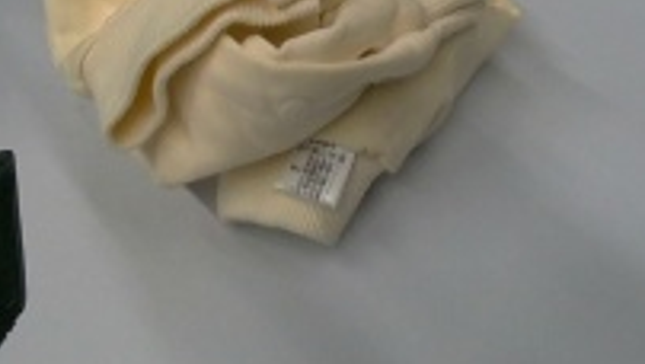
the spot at 560,327 depth from viewpoint (cm): 20.0
distance camera to the spot at 170,311 (cm): 21.5
depth reading for the spot at 356,193 (cm): 21.1
